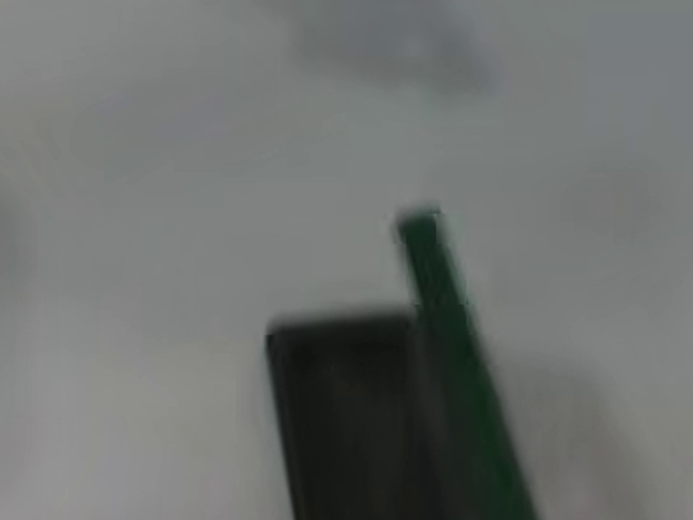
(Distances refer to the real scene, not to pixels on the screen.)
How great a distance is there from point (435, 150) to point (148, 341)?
0.158 m

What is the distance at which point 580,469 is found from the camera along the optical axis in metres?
0.432

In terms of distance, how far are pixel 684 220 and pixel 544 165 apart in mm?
66

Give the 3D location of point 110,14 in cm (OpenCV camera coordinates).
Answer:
(-11.3, -11.7, 55.9)

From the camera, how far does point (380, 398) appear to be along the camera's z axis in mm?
444

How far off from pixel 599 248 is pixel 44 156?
0.799 feet

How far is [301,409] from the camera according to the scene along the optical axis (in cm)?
43.8

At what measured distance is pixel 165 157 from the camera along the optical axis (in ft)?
1.660

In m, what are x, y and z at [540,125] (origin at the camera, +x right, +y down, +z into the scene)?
(0.090, -0.062, 0.532)

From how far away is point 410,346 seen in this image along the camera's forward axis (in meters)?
0.459

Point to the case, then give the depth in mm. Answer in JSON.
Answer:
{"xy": [403, 503], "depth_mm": 418}

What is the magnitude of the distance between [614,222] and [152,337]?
0.207 meters

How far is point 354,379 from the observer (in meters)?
0.448

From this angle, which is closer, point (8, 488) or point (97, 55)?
point (8, 488)

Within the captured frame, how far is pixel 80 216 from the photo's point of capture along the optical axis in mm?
484

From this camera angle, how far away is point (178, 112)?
0.523 meters

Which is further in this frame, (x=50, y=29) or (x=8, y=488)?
(x=50, y=29)
